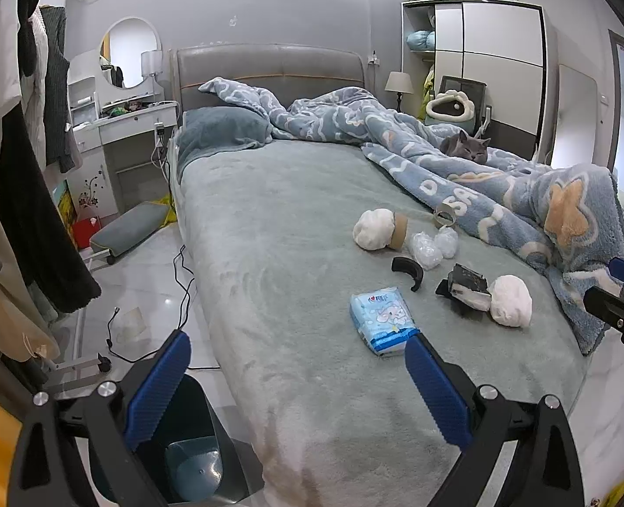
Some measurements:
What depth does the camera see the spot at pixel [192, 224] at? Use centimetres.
59.9
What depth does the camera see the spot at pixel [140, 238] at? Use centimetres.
118.5
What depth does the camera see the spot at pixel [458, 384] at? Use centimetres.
7.1
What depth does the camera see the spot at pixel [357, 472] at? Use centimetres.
14.7
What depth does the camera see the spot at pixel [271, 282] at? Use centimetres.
32.5
